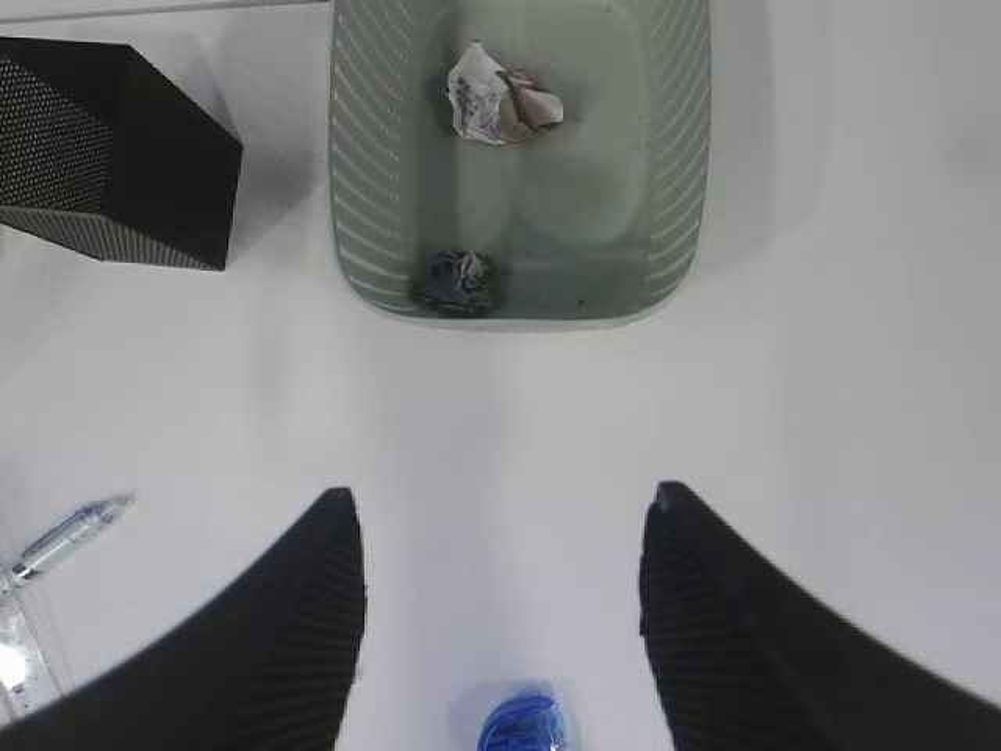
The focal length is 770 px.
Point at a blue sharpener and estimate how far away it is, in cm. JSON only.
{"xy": [520, 728], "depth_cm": 35.6}
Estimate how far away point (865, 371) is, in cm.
37.5
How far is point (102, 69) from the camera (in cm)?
33.6
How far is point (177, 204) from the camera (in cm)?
36.0
